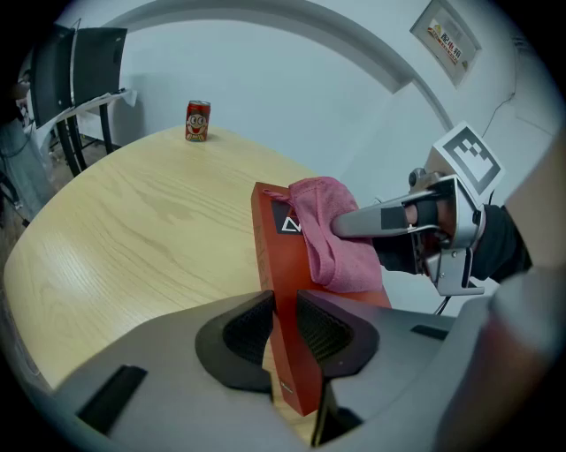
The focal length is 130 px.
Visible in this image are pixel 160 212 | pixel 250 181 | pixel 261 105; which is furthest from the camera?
pixel 261 105

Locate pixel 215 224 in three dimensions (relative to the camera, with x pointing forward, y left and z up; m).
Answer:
(0.152, 0.083, 0.000)

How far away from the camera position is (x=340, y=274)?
0.369ft

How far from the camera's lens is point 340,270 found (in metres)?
0.11

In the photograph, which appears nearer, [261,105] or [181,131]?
[181,131]

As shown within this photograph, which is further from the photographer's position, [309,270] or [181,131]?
[181,131]

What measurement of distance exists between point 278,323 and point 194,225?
0.14 metres

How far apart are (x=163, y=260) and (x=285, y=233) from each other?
0.423ft

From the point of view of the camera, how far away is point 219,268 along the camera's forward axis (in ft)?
0.41

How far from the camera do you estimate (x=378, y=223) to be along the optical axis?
107mm

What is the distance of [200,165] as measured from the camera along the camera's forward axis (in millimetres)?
204

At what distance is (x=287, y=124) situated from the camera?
744 millimetres

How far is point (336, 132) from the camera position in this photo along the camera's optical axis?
73.0 cm

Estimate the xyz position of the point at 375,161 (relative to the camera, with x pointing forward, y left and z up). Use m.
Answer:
(0.748, -0.622, 0.425)

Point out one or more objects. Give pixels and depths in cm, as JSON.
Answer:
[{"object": "can", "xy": [195, 122], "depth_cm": 21.1}, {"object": "cloth", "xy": [332, 230], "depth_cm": 14.5}, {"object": "thin red book", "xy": [276, 256], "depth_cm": 12.3}]

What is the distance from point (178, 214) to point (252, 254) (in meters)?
0.10

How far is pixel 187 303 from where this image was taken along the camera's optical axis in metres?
0.09

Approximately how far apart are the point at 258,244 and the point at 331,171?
946 millimetres
